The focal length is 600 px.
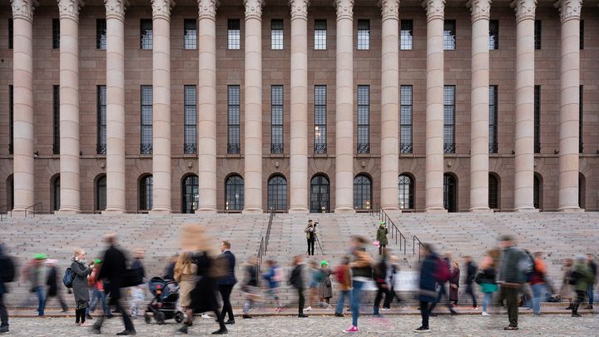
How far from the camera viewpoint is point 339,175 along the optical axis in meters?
39.8

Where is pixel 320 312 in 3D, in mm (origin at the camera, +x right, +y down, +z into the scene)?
(562, 3811, 15992)

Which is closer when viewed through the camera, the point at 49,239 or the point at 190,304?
the point at 190,304

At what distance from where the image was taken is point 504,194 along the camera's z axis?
43.9m

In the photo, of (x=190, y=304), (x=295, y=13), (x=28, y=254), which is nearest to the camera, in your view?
(x=190, y=304)

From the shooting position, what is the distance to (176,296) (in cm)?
1429

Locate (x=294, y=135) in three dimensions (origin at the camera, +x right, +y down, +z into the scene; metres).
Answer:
(-0.35, -2.18, 39.53)

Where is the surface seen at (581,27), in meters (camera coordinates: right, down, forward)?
(20.80, -10.41, 44.47)

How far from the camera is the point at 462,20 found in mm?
44688

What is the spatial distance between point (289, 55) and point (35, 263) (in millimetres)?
32094

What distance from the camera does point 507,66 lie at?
44.3 meters

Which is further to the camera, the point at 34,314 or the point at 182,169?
the point at 182,169

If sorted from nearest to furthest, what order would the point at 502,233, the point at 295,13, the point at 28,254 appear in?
the point at 28,254 < the point at 502,233 < the point at 295,13

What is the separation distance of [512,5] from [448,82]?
6823 millimetres

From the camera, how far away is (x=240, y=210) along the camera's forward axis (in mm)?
44344

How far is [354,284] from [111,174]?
29782 millimetres

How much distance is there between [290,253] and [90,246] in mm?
8708

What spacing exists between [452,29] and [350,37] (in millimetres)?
9487

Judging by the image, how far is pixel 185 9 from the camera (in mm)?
44219

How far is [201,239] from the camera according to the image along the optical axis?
11.5 meters

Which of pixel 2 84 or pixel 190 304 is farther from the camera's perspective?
pixel 2 84

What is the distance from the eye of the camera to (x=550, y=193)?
44.0m

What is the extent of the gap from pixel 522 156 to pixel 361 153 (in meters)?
11.1
